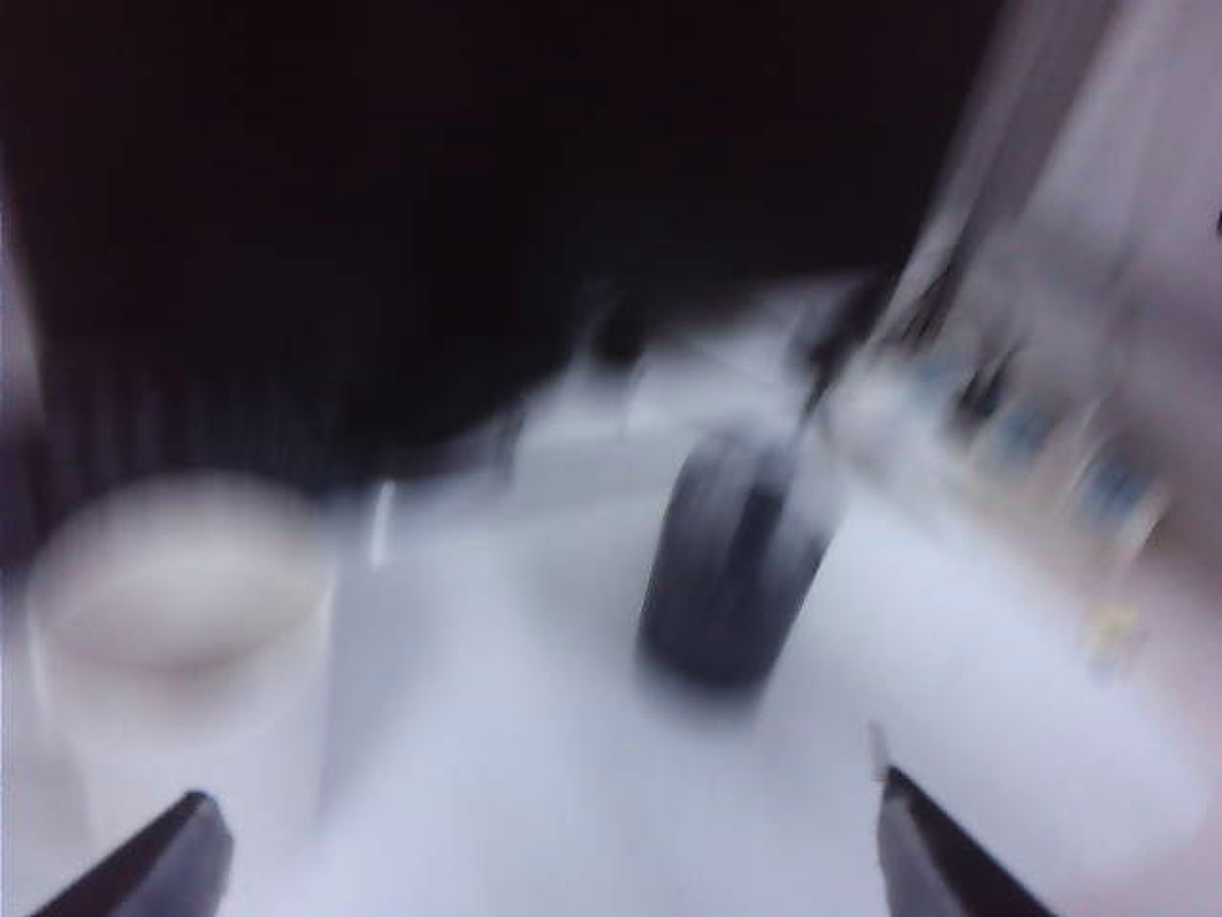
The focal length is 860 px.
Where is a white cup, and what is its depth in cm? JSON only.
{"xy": [182, 633], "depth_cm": 31.6}
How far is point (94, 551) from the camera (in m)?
0.276
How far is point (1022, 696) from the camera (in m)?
0.464
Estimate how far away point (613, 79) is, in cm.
42.3
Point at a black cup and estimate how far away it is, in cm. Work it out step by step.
Location: (736, 575)
Endpoints: (662, 531), (815, 579)
Apparent size = √((815 - 662)² + (579 - 531)²) = 160 px
Real size ≈ 7.0 cm
Depth = focal length · real size / apparent size = 860 · 7.0 / 160 = 37.6 cm
